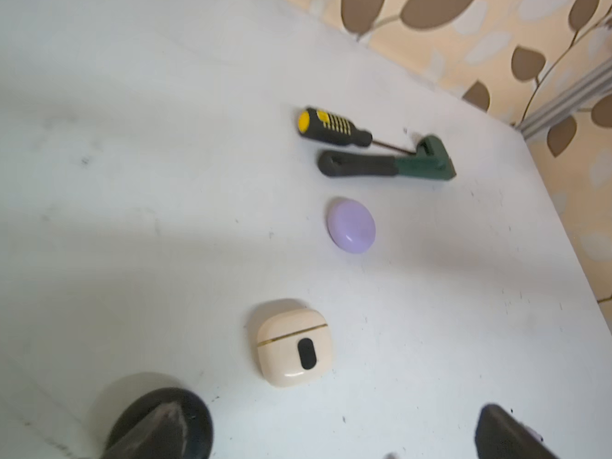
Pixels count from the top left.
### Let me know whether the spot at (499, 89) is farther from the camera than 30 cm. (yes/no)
yes

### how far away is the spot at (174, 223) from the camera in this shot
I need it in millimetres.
221

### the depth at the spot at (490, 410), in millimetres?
82

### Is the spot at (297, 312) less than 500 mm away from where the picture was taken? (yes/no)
yes

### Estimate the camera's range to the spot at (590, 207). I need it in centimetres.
62

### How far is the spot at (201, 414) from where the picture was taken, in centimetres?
17

